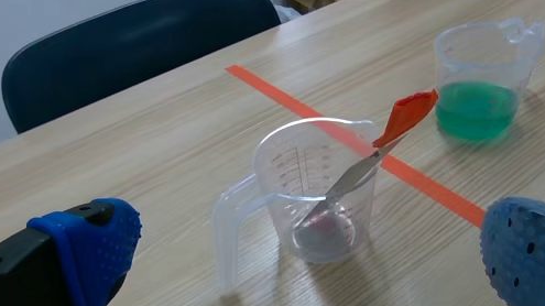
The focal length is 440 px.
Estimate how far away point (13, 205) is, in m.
0.452
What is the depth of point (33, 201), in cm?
45.3
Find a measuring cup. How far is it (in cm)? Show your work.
Pixel: (511, 45)
Edge pixels: (490, 22), (490, 138)
Size in the image = 138 - 22 = 116 px
Actual size ≈ 11.5 cm
Distance = focal length · actual size / size in the image = 440 · 11.5 / 116 = 43.6 cm
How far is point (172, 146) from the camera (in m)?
0.494
